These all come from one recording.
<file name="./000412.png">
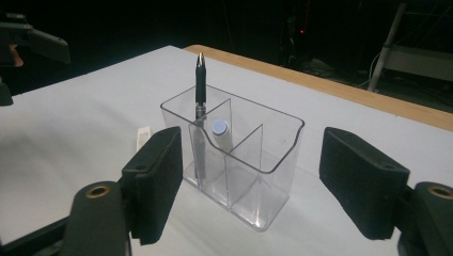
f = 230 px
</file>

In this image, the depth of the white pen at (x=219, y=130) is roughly 16 cm.
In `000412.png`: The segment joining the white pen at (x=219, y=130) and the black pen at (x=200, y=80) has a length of 11 cm.
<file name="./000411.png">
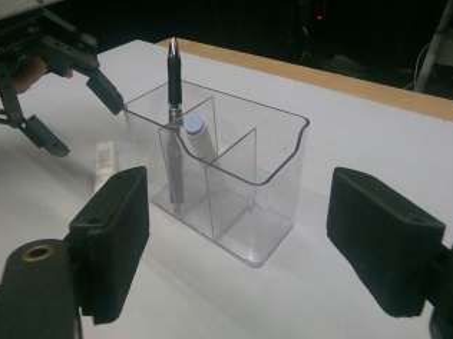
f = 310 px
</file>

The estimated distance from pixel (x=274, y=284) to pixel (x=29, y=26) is 28 cm.
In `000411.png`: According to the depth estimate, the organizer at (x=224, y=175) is 20 cm from the camera.
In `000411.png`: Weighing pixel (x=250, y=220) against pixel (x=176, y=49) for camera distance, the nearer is pixel (x=250, y=220).
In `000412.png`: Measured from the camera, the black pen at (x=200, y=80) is 25 cm away.
